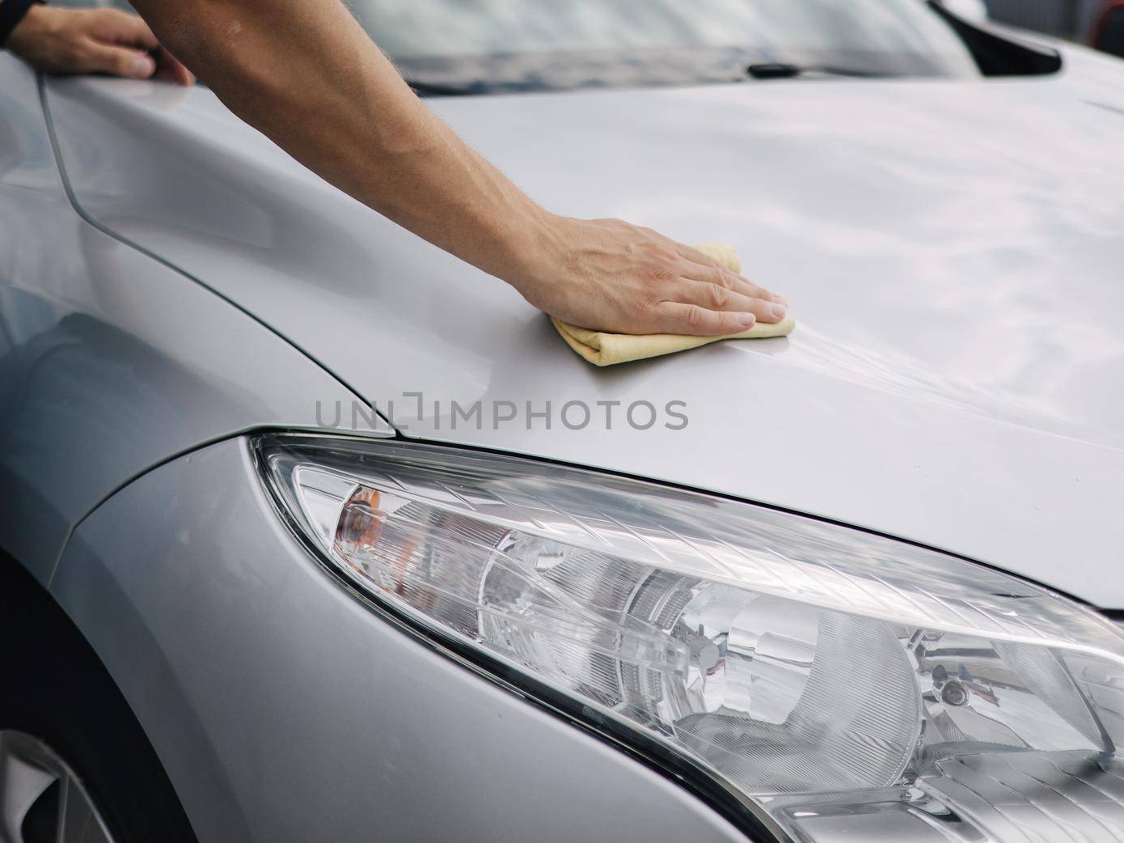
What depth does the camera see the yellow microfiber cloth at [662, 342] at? 48.3in
